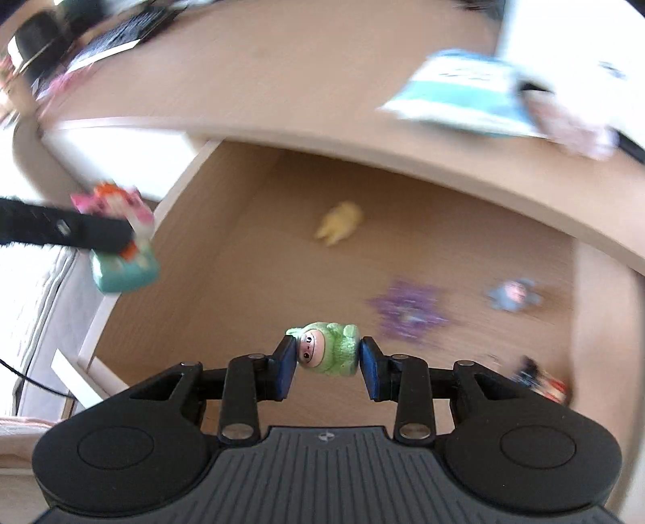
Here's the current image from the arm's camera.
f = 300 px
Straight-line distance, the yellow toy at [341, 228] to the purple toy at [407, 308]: 4.0 in.
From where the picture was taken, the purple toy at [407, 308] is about 10.4 in away.
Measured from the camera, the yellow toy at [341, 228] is 11.6 in away.
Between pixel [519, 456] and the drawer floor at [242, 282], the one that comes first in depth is pixel [519, 456].
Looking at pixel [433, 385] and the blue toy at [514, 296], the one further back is the blue toy at [514, 296].
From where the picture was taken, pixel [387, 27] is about 12.3 in away.
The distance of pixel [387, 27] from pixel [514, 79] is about 9.1 in.
